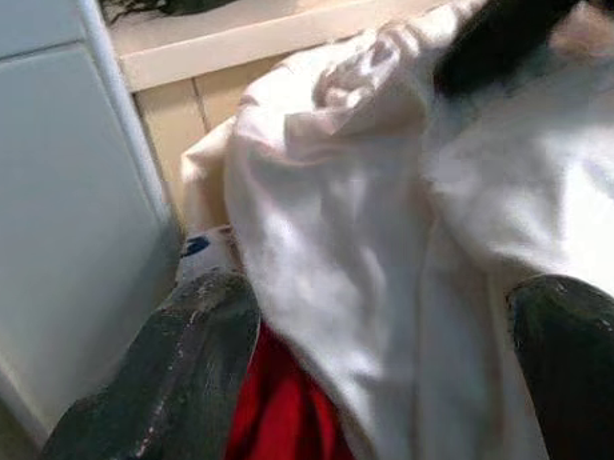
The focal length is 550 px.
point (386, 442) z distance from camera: 22.8 cm
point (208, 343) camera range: 7.5 cm
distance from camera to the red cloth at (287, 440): 23.5 cm
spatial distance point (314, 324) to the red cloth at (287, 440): 5.2 cm
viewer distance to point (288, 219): 28.4 cm
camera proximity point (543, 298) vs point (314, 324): Point (543, 298)
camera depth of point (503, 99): 24.2 cm
